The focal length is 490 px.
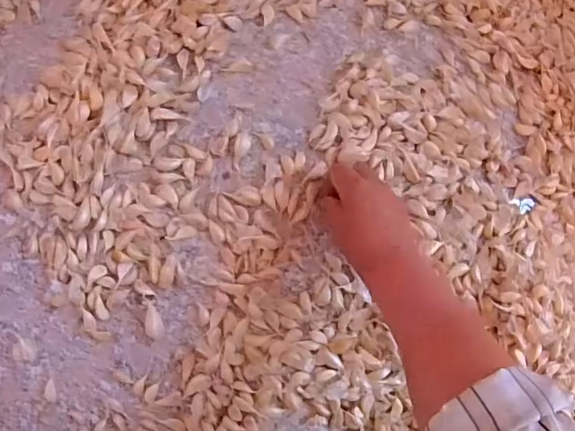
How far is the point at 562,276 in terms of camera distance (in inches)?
19.80

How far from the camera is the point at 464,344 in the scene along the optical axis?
0.30 metres

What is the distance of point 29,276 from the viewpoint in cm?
40.5

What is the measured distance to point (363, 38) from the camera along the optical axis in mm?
499

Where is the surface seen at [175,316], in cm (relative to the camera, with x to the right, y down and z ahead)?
(-10.3, 9.0, 43.6)

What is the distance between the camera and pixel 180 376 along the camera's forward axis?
427mm

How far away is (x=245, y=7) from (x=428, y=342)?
358 millimetres

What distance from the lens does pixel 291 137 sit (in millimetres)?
474

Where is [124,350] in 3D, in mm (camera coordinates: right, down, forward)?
(-149, 118, 419)

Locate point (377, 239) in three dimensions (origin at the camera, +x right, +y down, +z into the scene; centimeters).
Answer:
(7.0, 1.8, 38.3)

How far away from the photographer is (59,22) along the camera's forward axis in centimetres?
43.0

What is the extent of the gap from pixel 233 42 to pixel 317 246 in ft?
0.72

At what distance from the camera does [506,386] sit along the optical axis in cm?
25.5

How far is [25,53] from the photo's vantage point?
0.42 m
